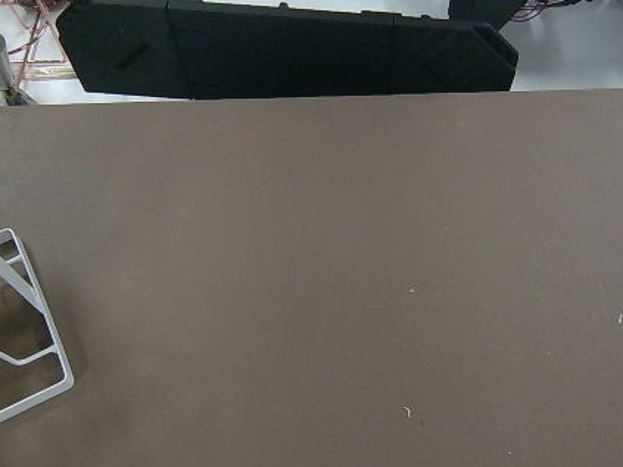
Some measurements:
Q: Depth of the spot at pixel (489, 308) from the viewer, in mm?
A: ~480 mm
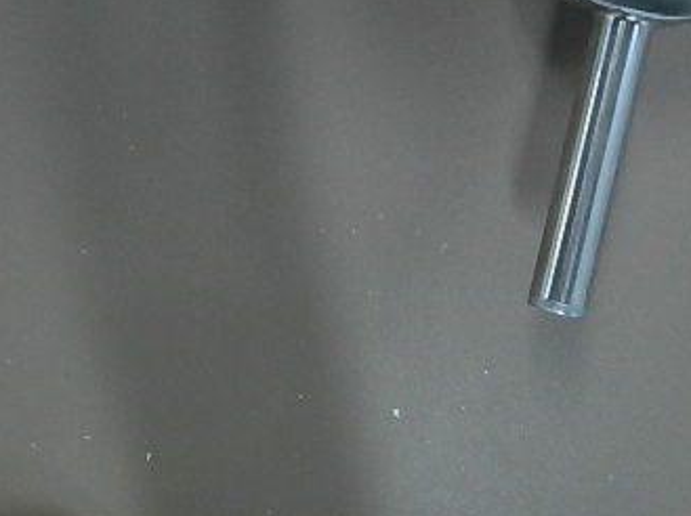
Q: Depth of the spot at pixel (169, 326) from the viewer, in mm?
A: ~371 mm
